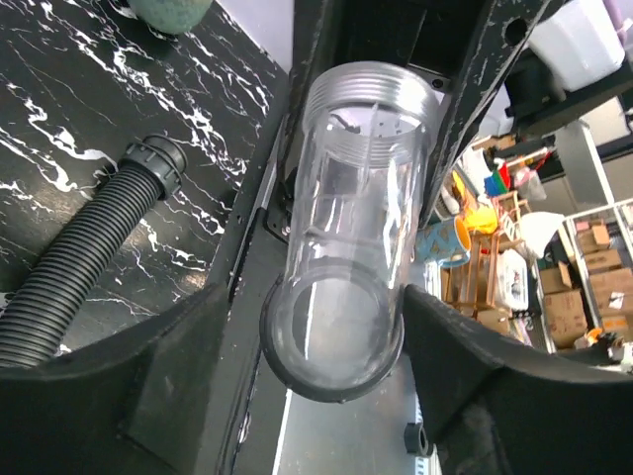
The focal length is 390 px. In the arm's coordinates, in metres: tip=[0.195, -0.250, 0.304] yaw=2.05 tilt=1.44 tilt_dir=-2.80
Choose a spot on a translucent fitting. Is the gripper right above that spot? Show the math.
Translucent fitting: pixel (330, 317)
Spot straight below the gripper: (312, 291)
Error right in the picture ≈ -0.004 m
Error up in the picture ≈ -0.015 m
Picture right, in the arm's axes = (cos(yaw), sin(yaw)) = (cos(2.05), sin(2.05)) = (-0.461, 0.887)
Picture up, in the arm's axes = (-sin(yaw), cos(yaw)) = (-0.887, -0.461)
Move = error right * picture right + error up * picture up = -0.004 * (-0.461, 0.887) + (-0.015) * (-0.887, -0.461) = (0.015, 0.003) m
Target = tip + move = (0.195, -0.250) + (0.015, 0.003) = (0.210, -0.247) m
Distance to move = sqrt(0.015^2 + 0.003^2) = 0.015 m
Lined up (within 0.02 m)? 0.015 < 0.02, so yes
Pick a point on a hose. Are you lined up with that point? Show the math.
Hose: pixel (36, 321)
Spot straight below the gripper: (312, 291)
Error right in the picture ≈ -0.034 m
Error up in the picture ≈ 0.031 m (measured in the arm's xy plane; from this camera angle, the point appears below the landing spot)
Picture right, in the arm's axes = (cos(yaw), sin(yaw)) = (cos(2.05), sin(2.05)) = (-0.461, 0.887)
Picture up, in the arm's axes = (-sin(yaw), cos(yaw)) = (-0.887, -0.461)
Move = error right * picture right + error up * picture up = -0.034 * (-0.461, 0.887) + 0.031 * (-0.887, -0.461) = (-0.012, -0.044) m
Target = tip + move = (0.195, -0.250) + (-0.012, -0.044) = (0.183, -0.294) m
Distance to move = sqrt((-0.012)^2 + (-0.044)^2) = 0.046 m
Lined up (within 0.02 m)? 0.046 >= 0.02, so no
